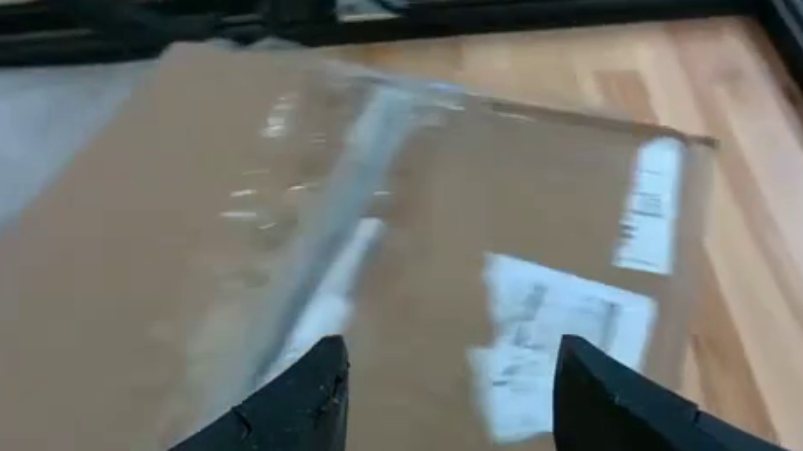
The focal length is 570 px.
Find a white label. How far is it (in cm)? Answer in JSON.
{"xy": [647, 244], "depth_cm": 34.3}
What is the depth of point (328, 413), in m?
0.078
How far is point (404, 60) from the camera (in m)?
0.453
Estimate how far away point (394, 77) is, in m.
0.436
